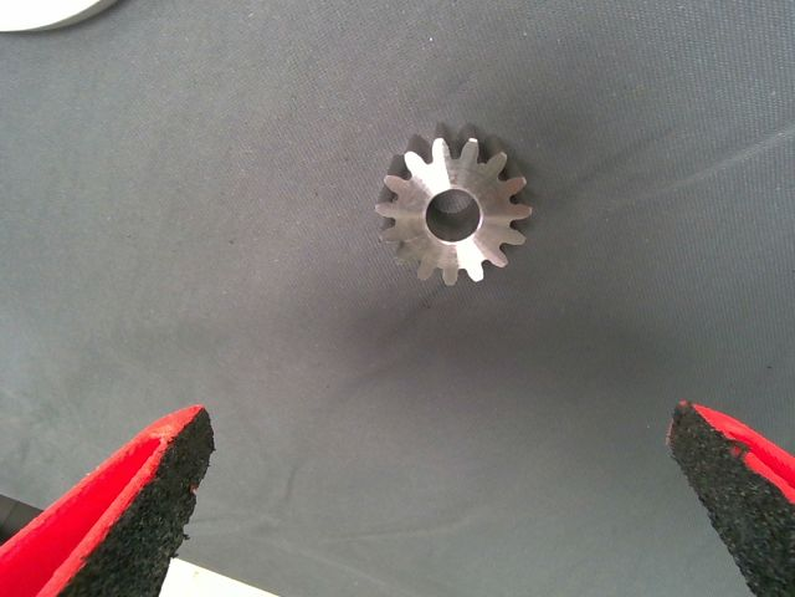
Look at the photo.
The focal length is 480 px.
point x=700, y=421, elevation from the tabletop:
8.2 cm
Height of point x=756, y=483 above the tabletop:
9.6 cm
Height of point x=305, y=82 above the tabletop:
0.0 cm
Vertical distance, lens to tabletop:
15.1 cm
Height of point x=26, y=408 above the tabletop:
0.0 cm
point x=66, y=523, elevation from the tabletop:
11.3 cm
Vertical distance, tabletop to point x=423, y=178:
2.5 cm
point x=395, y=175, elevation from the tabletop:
2.4 cm
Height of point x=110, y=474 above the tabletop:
10.4 cm
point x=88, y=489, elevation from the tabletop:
10.7 cm
